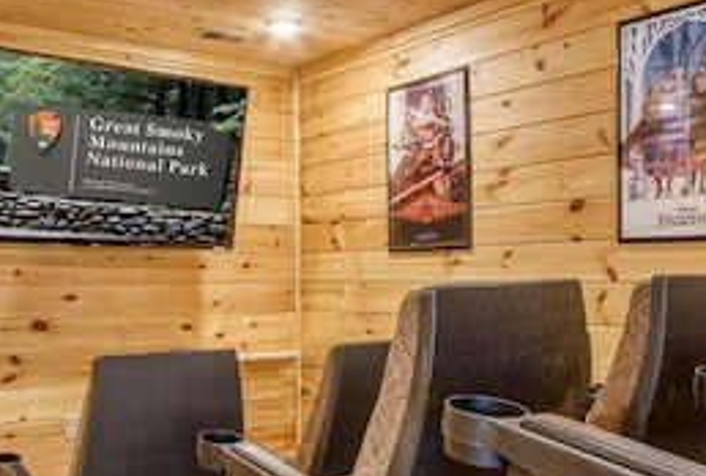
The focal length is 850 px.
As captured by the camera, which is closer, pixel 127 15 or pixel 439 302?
pixel 439 302

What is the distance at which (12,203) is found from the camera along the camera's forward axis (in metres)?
3.92

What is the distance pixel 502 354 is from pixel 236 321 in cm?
347

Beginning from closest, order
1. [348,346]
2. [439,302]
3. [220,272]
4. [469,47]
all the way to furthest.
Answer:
[439,302]
[348,346]
[469,47]
[220,272]

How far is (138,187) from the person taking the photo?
4.24m

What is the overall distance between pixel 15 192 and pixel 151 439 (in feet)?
7.58

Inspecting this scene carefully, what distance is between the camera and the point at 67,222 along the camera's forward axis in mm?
4080

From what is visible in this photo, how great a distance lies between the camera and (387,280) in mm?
4389

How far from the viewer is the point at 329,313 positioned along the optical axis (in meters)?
4.78

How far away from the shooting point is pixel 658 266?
3.18m

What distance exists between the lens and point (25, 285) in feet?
13.4

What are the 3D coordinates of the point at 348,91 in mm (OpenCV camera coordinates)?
(-33, -795, 4663)

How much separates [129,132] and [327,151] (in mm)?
1154

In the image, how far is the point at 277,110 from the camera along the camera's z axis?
4991 millimetres

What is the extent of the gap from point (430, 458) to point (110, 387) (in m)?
0.90

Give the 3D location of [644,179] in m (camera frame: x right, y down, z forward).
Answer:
(1.06, -0.21, 3.20)

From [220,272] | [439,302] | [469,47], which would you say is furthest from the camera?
[220,272]

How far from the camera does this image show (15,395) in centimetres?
401

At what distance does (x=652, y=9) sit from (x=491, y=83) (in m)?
0.81

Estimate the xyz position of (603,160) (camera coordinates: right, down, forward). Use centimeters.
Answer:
(96, -30, 337)

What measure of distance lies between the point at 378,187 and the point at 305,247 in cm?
75

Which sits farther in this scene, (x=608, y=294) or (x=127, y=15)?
(x=127, y=15)

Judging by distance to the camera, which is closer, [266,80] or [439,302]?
[439,302]
